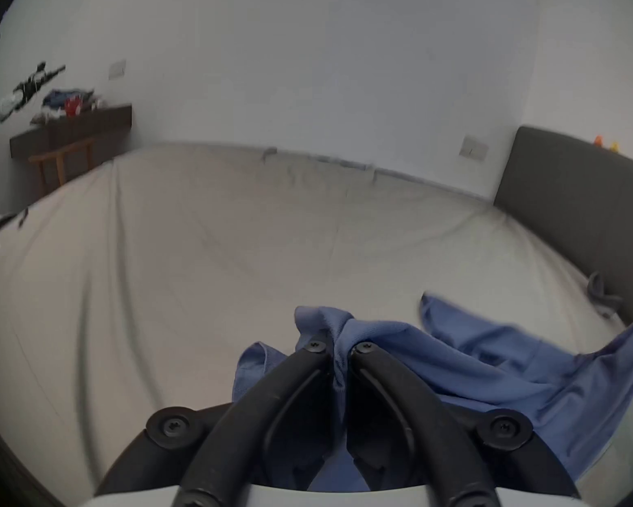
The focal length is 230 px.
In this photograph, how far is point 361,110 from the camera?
0.928 m

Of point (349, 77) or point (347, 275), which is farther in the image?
point (349, 77)

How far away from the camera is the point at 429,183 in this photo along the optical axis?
1089 millimetres

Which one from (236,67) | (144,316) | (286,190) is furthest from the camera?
(236,67)

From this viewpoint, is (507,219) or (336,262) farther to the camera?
(507,219)

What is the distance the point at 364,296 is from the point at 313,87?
982 mm

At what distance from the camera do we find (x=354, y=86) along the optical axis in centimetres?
86.8

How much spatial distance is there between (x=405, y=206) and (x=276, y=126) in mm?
726

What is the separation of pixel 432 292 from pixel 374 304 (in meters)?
0.127

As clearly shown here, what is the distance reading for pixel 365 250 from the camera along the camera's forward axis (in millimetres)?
486

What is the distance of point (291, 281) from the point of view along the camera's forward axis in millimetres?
375

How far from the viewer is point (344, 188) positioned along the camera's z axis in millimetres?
803

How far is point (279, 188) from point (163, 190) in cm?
36.1

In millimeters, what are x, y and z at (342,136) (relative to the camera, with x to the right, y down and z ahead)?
(117, -557, 1007)

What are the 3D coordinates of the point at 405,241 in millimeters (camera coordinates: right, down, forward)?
(220, -28, 547)

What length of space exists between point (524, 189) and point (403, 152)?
0.689 metres

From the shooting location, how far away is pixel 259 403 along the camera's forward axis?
60 mm

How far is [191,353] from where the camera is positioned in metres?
0.239

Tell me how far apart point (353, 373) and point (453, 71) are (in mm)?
1307

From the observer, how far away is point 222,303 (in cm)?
31.2

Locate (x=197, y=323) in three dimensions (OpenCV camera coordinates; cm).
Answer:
(-15.8, 9.4, 27.6)

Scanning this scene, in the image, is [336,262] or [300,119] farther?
[300,119]

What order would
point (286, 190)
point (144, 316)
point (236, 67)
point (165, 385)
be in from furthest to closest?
point (236, 67) → point (286, 190) → point (144, 316) → point (165, 385)
